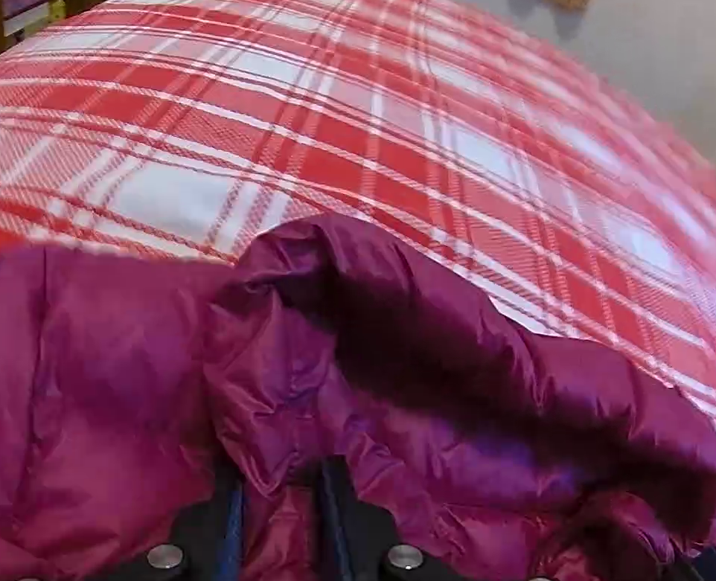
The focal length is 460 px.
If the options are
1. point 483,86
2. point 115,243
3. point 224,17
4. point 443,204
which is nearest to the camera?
point 115,243

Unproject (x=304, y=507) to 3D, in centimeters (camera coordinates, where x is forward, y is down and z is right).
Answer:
(10.3, 5.3, -1.2)

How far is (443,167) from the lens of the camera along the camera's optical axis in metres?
0.273

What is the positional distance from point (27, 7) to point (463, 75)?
148.8cm

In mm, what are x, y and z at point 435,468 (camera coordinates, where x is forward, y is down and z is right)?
(122, 49, 23)

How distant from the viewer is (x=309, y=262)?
0.406 ft

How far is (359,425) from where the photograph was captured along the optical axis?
0.403 ft

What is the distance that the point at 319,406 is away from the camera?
11.8 centimetres

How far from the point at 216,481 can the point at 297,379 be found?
0.111 feet

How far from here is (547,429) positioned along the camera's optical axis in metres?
0.130

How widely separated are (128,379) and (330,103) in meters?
0.234

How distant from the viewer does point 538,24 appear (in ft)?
4.831

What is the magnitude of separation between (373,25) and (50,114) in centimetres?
37.7

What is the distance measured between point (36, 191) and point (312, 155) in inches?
5.34

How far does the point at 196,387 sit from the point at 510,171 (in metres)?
0.273

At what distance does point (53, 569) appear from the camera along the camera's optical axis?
0.068 meters

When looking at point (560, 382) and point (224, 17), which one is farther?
point (224, 17)

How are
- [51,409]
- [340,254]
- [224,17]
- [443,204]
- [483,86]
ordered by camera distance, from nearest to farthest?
[51,409]
[340,254]
[443,204]
[224,17]
[483,86]

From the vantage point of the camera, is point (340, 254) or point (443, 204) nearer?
point (340, 254)

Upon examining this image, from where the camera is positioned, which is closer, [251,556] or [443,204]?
[251,556]

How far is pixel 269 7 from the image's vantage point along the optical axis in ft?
1.344

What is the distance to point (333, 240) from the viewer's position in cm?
12.2

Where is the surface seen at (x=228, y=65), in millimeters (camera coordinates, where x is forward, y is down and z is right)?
(278, -156, -81)
